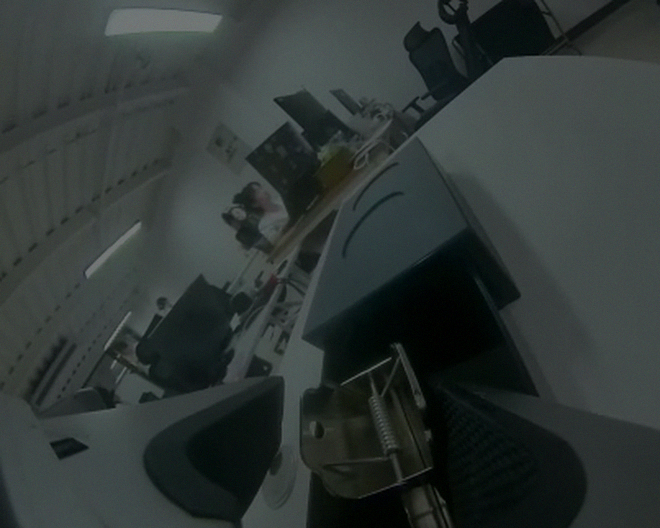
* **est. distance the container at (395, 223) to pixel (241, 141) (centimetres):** 379
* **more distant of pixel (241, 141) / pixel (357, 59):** pixel (241, 141)
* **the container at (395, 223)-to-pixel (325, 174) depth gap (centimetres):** 106
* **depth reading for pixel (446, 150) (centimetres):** 39
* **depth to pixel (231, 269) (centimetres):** 475
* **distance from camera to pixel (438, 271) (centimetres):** 13
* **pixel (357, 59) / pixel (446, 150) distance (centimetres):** 310
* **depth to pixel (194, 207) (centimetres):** 407
